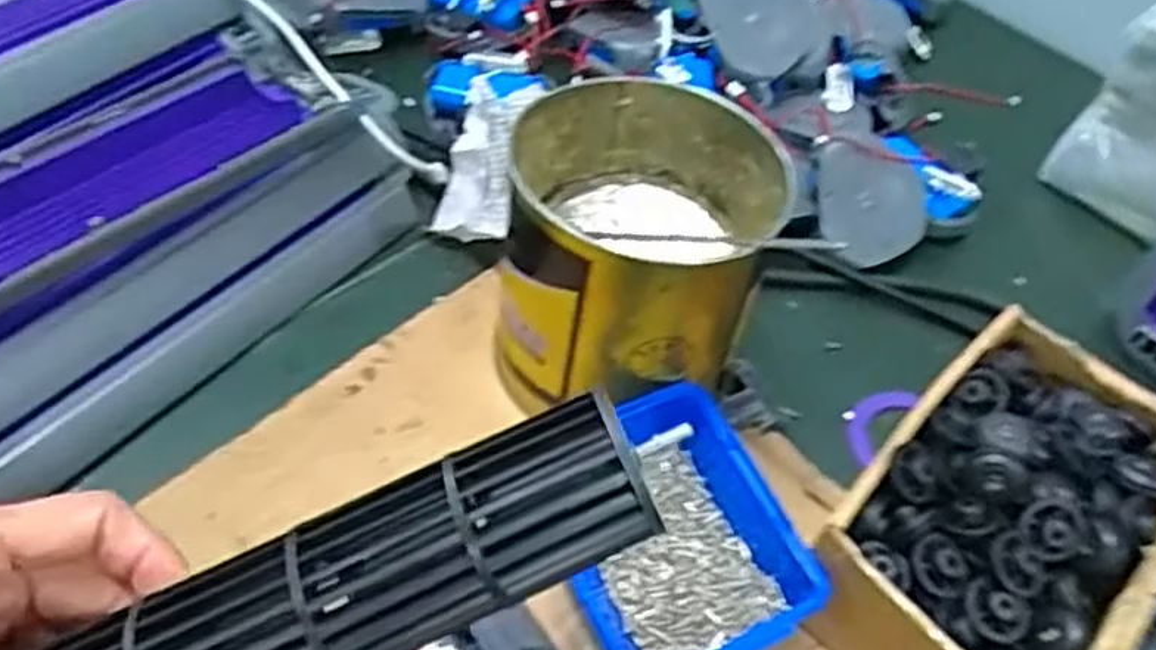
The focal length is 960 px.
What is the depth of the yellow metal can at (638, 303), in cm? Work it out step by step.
Edge pixels: (619, 77), (619, 400)
Real span ≈ 15.1 cm
Span in the image = 400 - 77 = 323 px
Depth = focal length × real span / span in the image = 960 × 15.1 / 323 = 44.9 cm
